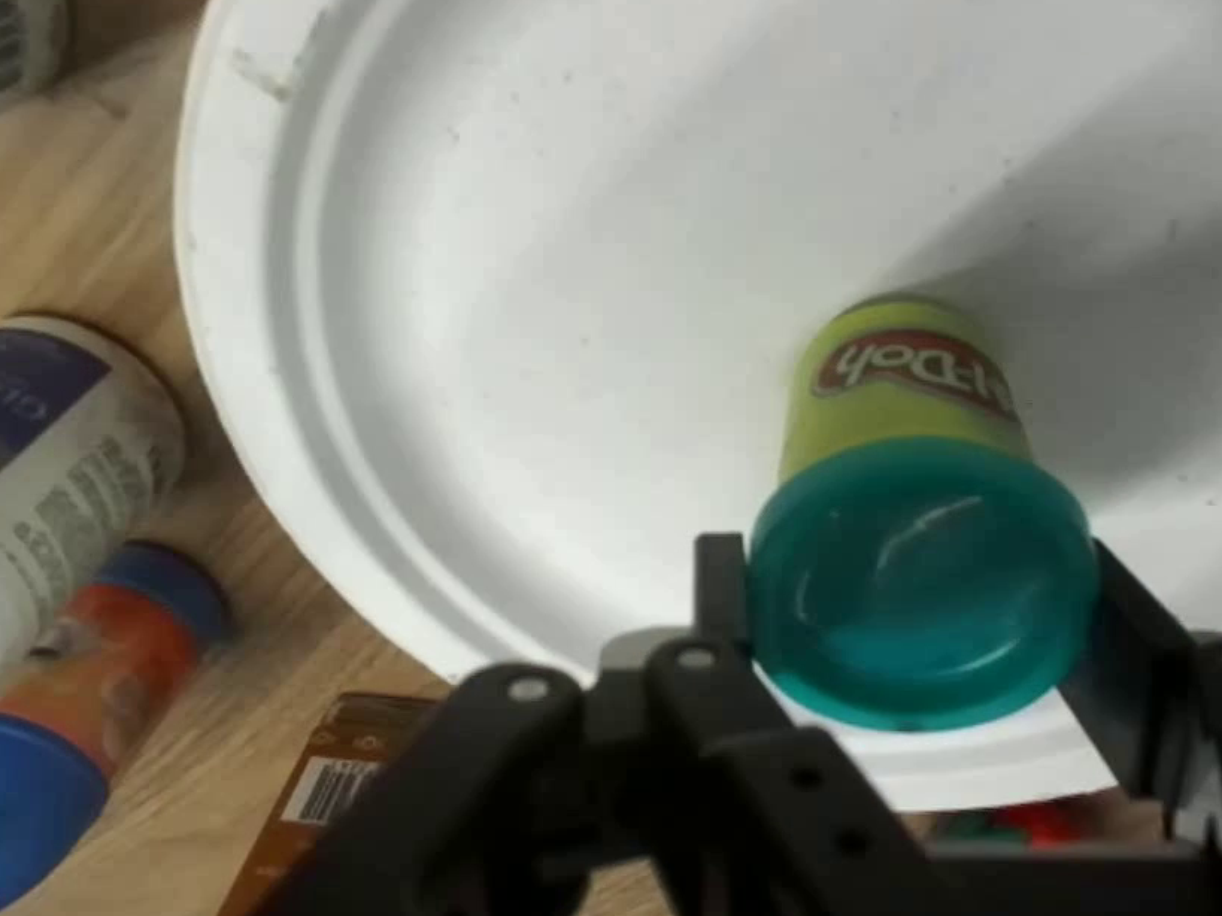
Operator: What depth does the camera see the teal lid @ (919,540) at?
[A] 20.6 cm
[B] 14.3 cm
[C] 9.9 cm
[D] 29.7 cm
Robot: B
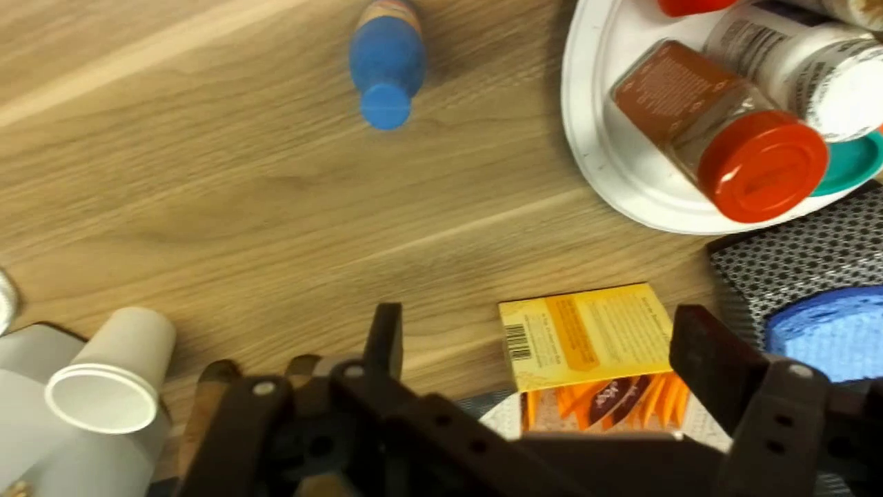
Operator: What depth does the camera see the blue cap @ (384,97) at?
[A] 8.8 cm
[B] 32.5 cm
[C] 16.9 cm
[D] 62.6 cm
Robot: C
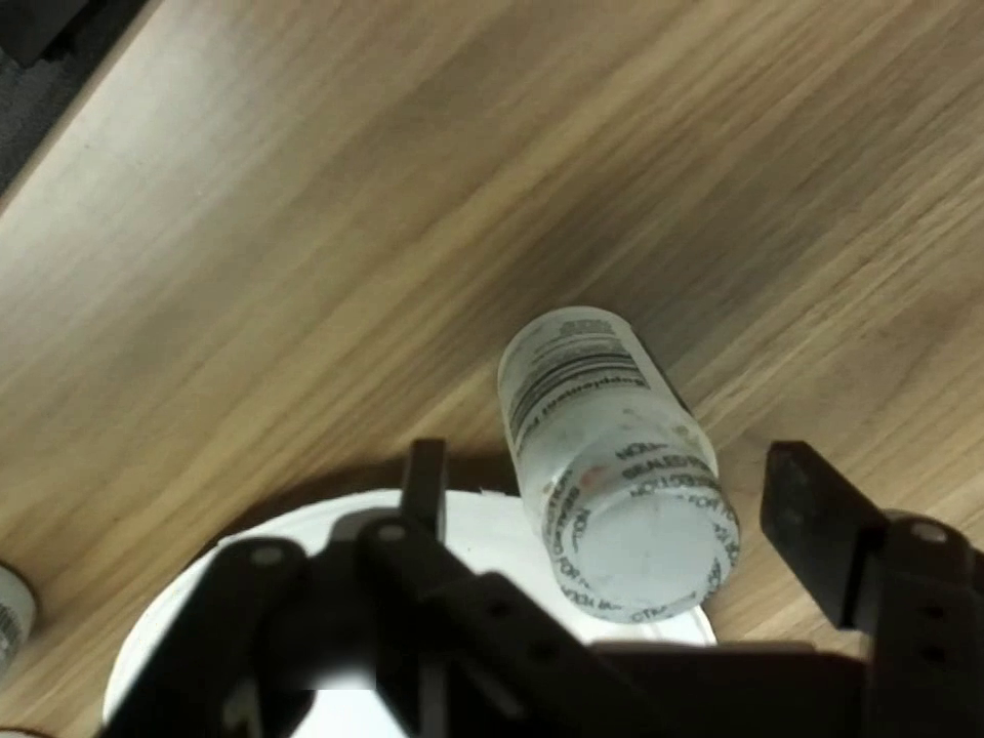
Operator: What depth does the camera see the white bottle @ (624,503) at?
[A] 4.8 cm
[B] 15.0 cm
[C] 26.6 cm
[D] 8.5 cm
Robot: B
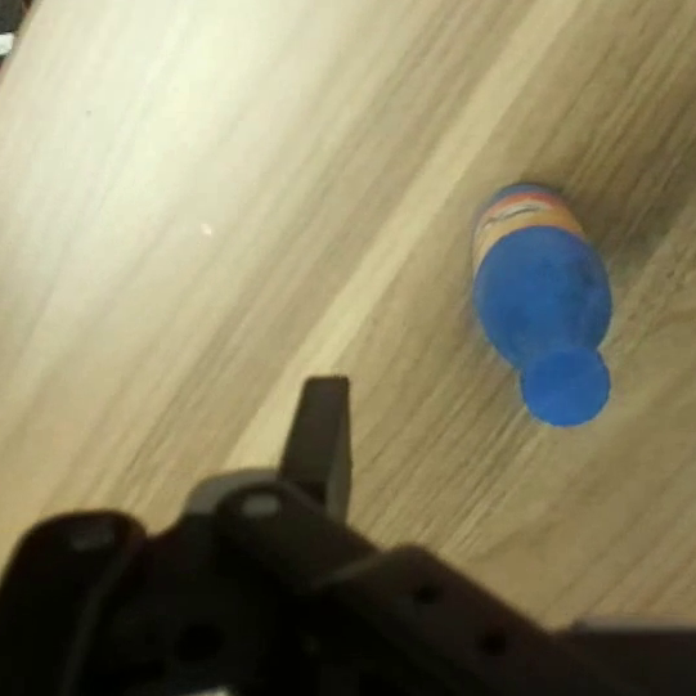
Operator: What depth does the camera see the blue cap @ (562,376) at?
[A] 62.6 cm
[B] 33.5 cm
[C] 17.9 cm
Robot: C
